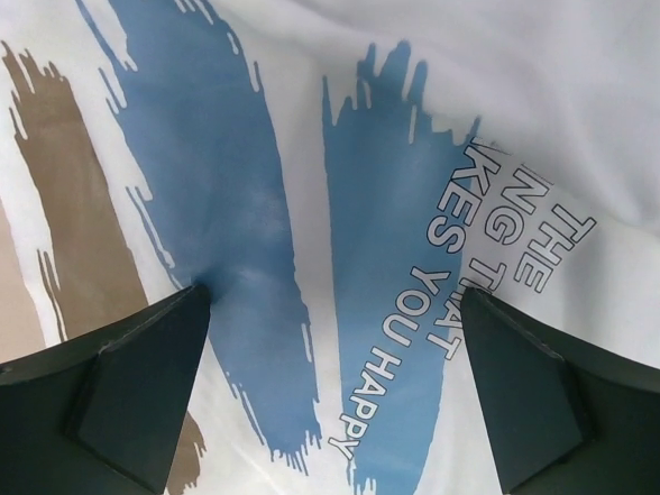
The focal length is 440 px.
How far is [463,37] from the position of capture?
114 mm

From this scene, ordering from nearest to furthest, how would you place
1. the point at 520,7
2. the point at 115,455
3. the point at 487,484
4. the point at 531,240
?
the point at 115,455 → the point at 520,7 → the point at 531,240 → the point at 487,484

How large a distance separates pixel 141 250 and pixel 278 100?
66 millimetres

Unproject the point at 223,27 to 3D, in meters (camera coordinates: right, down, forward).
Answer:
(-0.028, -0.058, 0.115)

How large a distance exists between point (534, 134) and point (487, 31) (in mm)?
32

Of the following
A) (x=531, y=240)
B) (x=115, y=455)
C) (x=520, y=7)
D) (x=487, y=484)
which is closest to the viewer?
(x=115, y=455)

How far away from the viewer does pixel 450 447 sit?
0.578 feet

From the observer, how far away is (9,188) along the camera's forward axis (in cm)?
13.6

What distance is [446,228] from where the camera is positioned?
0.137m

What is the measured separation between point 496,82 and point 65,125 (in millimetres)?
123

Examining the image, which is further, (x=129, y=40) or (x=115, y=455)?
(x=129, y=40)

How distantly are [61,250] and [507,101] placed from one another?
0.146 metres

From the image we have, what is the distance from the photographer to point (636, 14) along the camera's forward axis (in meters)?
0.110

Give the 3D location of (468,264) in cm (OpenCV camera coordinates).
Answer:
(4.5, 0.5, 14.2)

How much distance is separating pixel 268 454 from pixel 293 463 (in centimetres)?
1.1

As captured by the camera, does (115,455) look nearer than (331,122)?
Yes

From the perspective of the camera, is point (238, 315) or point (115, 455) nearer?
point (115, 455)

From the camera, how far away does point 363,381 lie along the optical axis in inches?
6.42

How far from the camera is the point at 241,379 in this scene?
0.165 metres

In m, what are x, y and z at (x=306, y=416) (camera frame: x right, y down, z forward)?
(-0.009, 0.066, 0.171)

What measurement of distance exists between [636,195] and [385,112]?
81 millimetres

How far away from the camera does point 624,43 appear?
11.3 centimetres

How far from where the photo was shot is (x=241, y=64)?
4.69 inches
